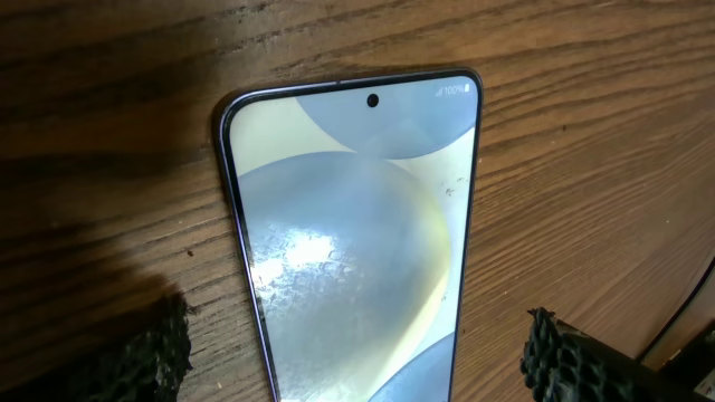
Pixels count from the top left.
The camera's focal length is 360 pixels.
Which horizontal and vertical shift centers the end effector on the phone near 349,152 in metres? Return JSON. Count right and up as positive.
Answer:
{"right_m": -0.002, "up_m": 0.043}
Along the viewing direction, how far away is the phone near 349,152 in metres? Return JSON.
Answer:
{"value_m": 0.093}
